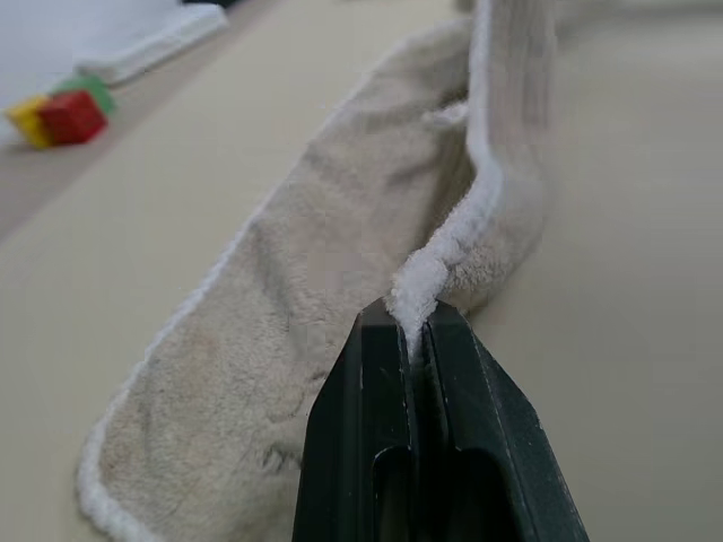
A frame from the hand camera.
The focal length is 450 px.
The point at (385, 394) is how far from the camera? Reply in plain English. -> The point at (385, 394) is at a depth of 0.064m.
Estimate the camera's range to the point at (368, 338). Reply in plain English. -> From the lens, the point at (368, 338) is about 0.074m away.
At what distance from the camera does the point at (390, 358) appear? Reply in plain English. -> The depth of the point at (390, 358) is 0.069m.
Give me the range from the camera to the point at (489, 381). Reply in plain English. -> From the lens, the point at (489, 381) is about 0.067m away.
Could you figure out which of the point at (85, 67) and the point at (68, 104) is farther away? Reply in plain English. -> Of the point at (85, 67) and the point at (68, 104), the one with the larger depth is the point at (85, 67).
